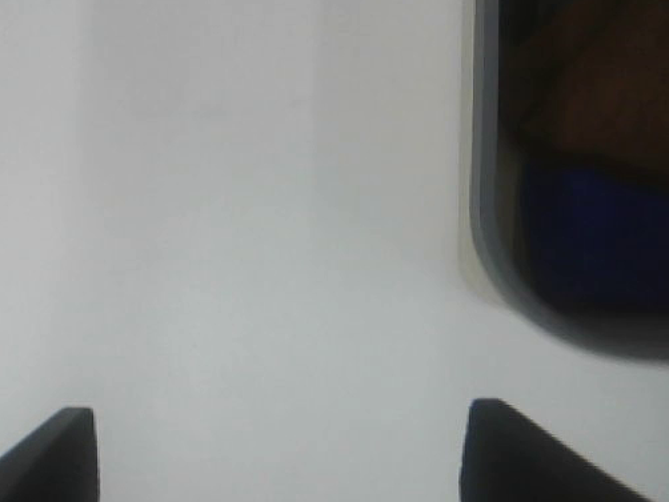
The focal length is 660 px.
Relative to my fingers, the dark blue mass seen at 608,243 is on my right.
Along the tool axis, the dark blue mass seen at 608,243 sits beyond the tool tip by 10 inches.
